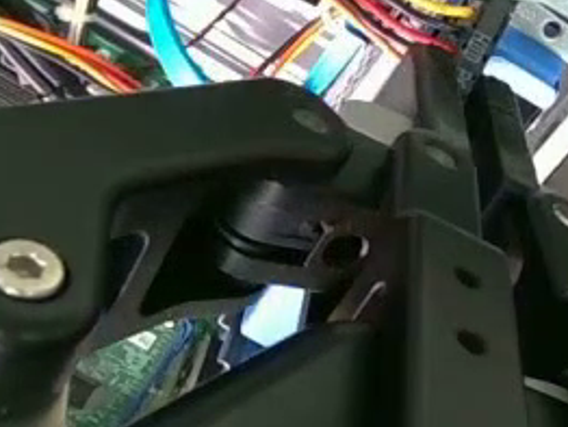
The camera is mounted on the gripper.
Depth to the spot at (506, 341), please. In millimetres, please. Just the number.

85

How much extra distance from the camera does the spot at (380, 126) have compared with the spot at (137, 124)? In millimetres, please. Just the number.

37

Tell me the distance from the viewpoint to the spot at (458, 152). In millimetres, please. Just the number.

126

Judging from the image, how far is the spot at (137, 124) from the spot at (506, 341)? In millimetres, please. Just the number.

46

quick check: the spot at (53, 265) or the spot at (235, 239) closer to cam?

spot at (53, 265)

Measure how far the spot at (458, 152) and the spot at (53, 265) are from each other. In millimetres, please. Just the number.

69

